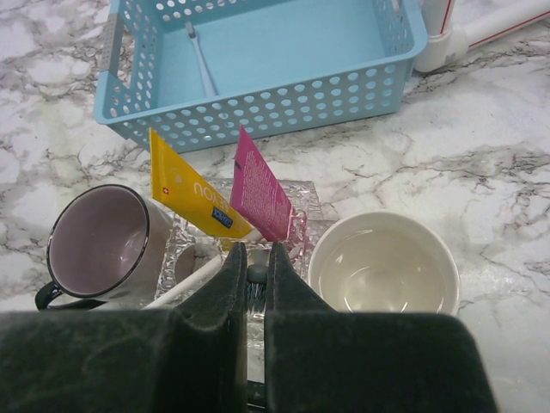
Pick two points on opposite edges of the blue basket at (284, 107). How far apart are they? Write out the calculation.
Real span ≈ 28.9 cm
Edge pixels: (99, 76), (410, 76)
Span in the image = 410 - 99 = 311 px
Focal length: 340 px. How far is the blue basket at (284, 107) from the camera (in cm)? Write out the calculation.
Depth = focal length · real span / span in the image = 340 · 28.9 / 311 = 31.6 cm
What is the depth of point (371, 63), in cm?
26.0
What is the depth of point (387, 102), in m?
0.313
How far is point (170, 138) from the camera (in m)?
0.333
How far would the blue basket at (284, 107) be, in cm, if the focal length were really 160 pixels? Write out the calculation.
Depth = focal length · real span / span in the image = 160 · 28.9 / 311 = 14.9 cm
